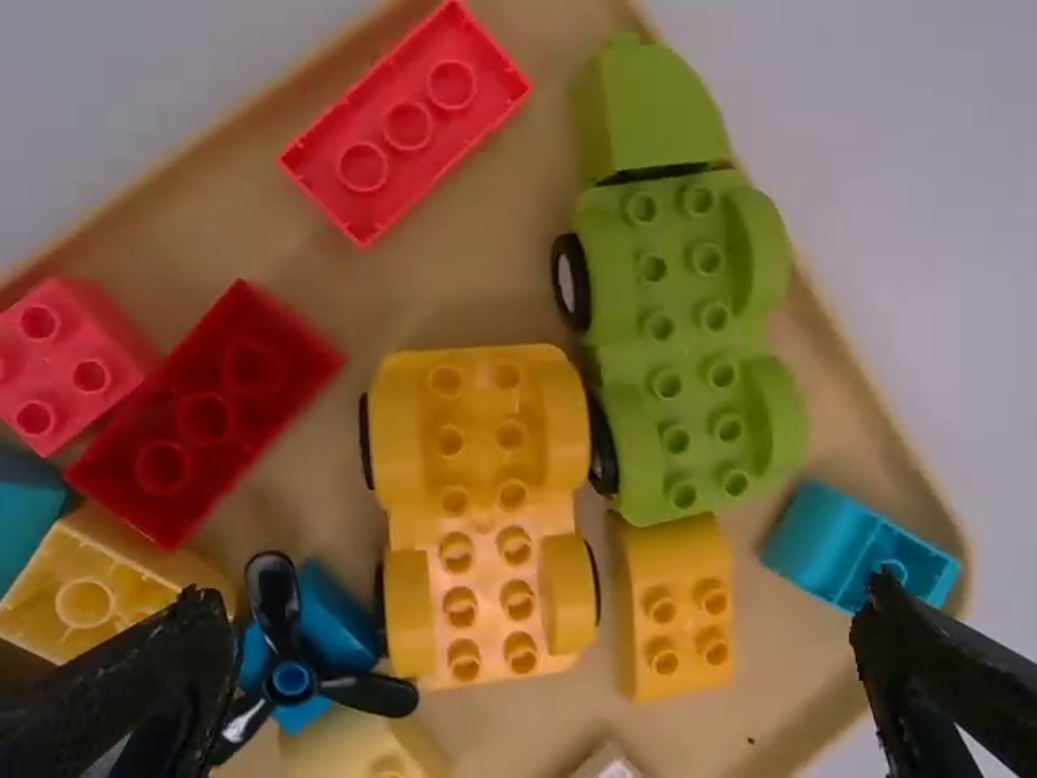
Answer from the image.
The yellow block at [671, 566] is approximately 3.5 cm in width.
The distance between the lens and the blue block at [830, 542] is 19.9 cm.
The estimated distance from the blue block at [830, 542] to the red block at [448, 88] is 17.6 cm.
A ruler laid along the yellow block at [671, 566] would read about 5.2 cm.
